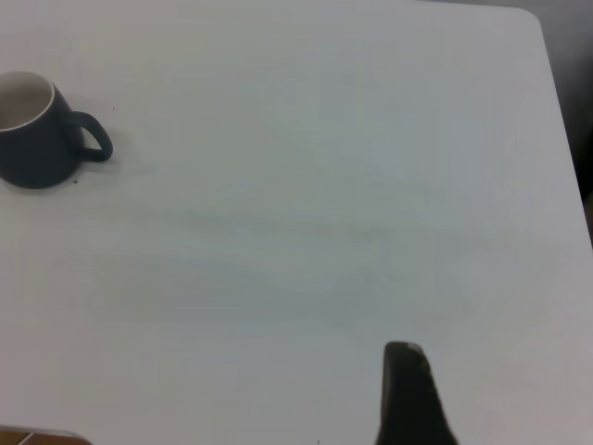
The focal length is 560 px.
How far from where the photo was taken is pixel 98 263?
53.6 centimetres

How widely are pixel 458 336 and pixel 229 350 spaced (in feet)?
0.662

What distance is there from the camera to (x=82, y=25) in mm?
716

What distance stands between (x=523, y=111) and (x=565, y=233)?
161 mm

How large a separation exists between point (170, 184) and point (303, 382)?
0.248 m

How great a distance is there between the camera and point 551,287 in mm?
526

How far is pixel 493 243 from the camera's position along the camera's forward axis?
551mm

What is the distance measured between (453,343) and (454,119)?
0.878 feet

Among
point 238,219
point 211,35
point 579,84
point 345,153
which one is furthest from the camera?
point 579,84

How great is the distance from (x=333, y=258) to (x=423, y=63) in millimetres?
295

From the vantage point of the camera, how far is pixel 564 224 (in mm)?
563

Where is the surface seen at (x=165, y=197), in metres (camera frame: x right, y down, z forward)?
(-0.129, -0.031, 0.578)

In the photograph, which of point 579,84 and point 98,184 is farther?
point 579,84

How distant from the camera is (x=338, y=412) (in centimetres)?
46.5

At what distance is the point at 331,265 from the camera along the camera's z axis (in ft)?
1.760

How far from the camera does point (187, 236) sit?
1.812ft

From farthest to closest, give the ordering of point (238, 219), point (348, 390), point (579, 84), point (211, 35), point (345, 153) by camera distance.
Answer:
point (579, 84), point (211, 35), point (345, 153), point (238, 219), point (348, 390)

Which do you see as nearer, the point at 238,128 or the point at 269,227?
the point at 269,227

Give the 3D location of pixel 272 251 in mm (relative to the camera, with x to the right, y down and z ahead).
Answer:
(-18, 24, 544)

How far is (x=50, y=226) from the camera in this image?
1.830ft

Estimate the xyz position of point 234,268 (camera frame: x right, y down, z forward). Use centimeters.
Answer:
(-5.4, 3.9, 53.5)

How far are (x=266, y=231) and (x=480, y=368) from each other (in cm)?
23.1

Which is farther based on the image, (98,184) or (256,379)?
(98,184)
